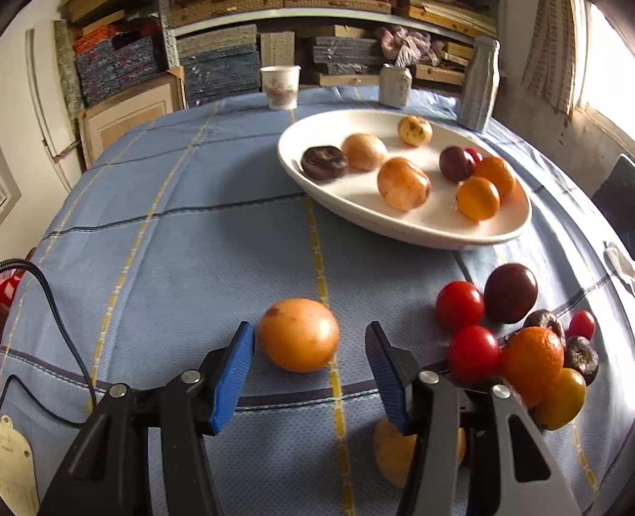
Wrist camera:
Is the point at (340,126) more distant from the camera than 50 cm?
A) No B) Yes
A
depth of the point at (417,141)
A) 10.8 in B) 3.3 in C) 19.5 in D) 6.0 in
A
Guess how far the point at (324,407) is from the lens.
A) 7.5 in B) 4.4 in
B
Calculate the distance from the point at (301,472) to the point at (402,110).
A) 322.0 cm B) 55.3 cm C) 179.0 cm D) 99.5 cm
B
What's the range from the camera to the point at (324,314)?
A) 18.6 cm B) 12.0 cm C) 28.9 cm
B
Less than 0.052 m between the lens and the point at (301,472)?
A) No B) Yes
A
